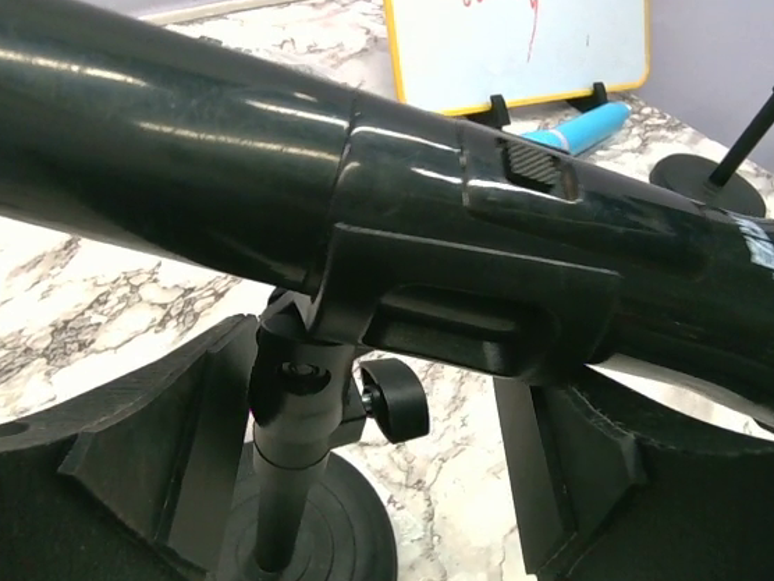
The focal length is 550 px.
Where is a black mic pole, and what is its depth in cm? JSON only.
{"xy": [695, 177], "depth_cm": 54.1}
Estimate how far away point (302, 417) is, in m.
0.13
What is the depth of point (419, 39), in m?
0.48
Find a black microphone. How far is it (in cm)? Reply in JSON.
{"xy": [475, 248], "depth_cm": 8.1}
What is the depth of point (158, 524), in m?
0.09
